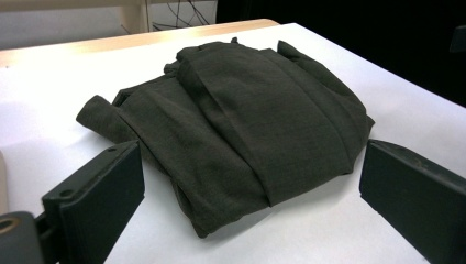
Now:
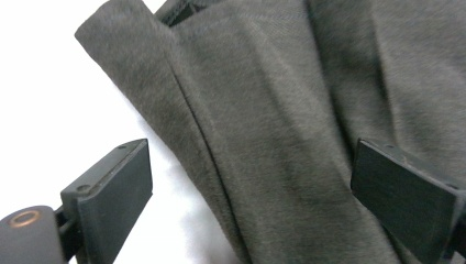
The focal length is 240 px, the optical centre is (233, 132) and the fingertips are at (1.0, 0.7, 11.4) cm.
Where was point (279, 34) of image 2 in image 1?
[166, 92]
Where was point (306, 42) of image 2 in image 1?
[181, 91]
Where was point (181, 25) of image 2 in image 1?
[123, 104]
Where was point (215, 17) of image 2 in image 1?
[136, 95]
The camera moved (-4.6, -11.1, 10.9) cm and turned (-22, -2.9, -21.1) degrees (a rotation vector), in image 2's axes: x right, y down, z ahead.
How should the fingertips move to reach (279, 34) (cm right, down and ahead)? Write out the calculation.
Match in image 1: (166, 92)
Lens distortion: small
With the camera's turn undone = (166, 92) rotated by (22, 2.9, 21.1) degrees = (209, -36)
Parallax in x = 209 - 279 = -70 px
Pixels from centre = 209 - 233 = -24 px
Depth = (focal length · move right - pixels from centre · move ahead) / parallax = (240 · (-4.6) - (-24) · 10.9) / (-70) = (-1104 - (-261.6)) / (-70) = -842.4 / (-70) = 12.0 cm
Right of the camera = (x - centre x) · depth / focal length = (279 - 233) · 12.0 / 240 = 2.3 cm
Down from the camera = (y - centre y) · depth / focal length = (34 - 132) · 12.0 / 240 = -4.9 cm
Offset = (right, down, depth) - fingertips = (2.3, -4.9, 12.0) - (1.0, 0.7, 11.4) = (1.3, -5.6, 0.6) cm
Would the fingertips close on that exact spot? no
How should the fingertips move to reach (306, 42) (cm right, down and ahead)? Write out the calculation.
Match in image 1: (181, 91)
Lens distortion: small
With the camera's turn undone = (181, 91) rotated by (22, 2.9, 21.1) degrees = (226, -31)
Parallax in x = 226 - 306 = -80 px
Pixels from centre = 226 - 233 = -7 px
Depth = (focal length · move right - pixels from centre · move ahead) / parallax = (240 · (-4.6) - (-7) · 10.9) / (-80) = (-1104 - (-76.3)) / (-80) = -1027.7 / (-80) = 12.8 cm
Right of the camera = (x - centre x) · depth / focal length = (306 - 233) · 12.8 / 240 = 3.9 cm
Down from the camera = (y - centre y) · depth / focal length = (42 - 132) · 12.8 / 240 = -4.8 cm
Offset = (right, down, depth) - fingertips = (3.9, -4.8, 12.8) - (1.0, 0.7, 11.4) = (2.9, -5.5, 1.4) cm
Would the fingertips close on that exact spot? no
